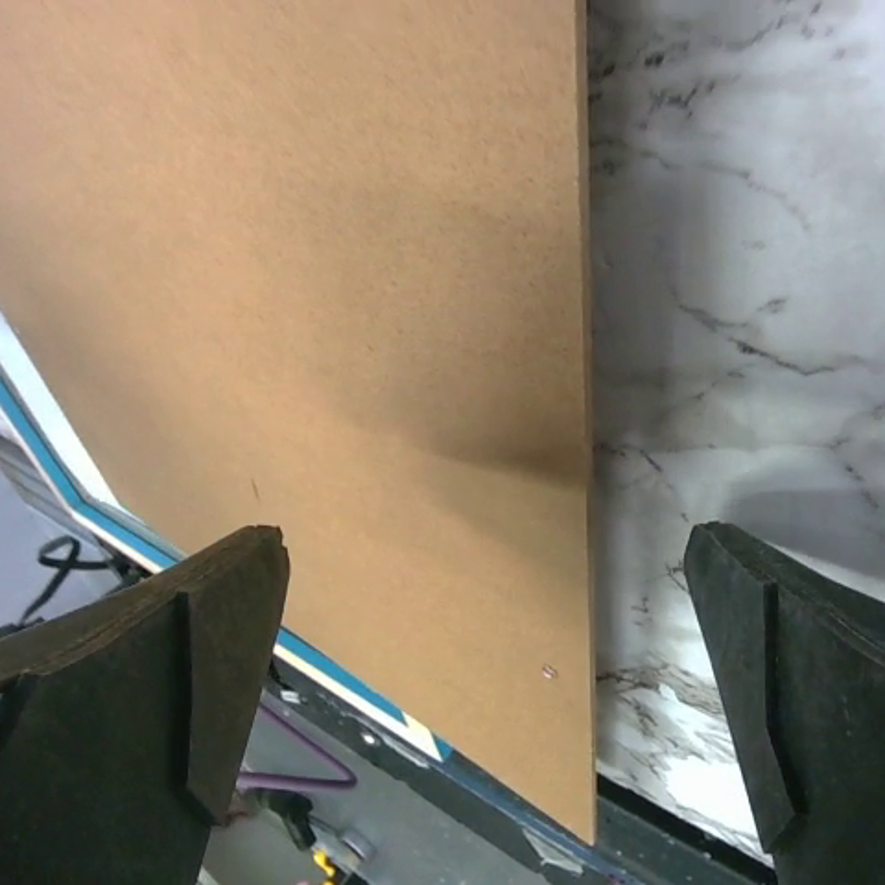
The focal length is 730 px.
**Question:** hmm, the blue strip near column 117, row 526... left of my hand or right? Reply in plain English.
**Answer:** Going by the photo, left.

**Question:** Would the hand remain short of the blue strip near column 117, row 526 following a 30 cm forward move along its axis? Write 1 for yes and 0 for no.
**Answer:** 0

